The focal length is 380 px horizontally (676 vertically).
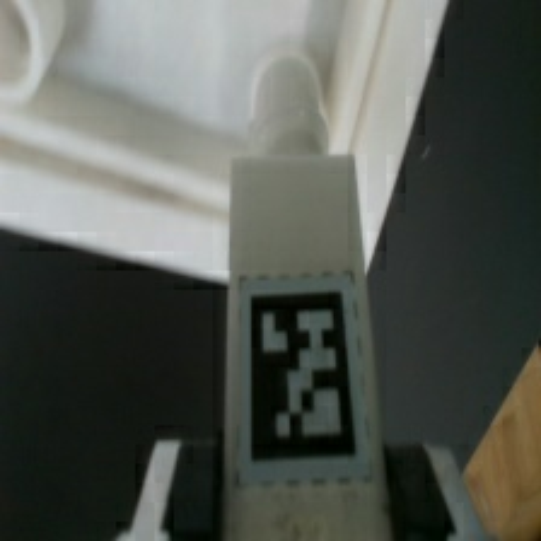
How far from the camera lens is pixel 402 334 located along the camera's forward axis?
248 mm

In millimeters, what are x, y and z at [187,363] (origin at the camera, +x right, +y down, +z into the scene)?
(-56, 35, 245)

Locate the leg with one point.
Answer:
(295, 266)

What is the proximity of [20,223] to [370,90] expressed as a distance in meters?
0.155

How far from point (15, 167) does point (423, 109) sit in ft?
0.615

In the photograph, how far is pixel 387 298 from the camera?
23.6 centimetres

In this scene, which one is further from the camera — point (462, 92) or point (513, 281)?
point (513, 281)

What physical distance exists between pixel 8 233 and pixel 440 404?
0.280 m

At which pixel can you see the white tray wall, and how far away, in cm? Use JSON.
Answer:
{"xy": [146, 170], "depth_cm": 16.4}

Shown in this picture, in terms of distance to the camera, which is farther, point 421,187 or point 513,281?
point 513,281

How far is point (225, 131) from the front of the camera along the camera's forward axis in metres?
0.186

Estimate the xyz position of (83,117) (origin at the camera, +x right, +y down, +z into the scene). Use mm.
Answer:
(-82, -36, 165)

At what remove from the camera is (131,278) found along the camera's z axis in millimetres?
218

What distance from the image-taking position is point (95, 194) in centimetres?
17.0

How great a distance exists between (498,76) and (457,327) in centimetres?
9.8

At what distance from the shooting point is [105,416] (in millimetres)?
259

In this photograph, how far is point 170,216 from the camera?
6.86 inches

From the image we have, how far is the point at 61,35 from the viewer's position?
0.163m
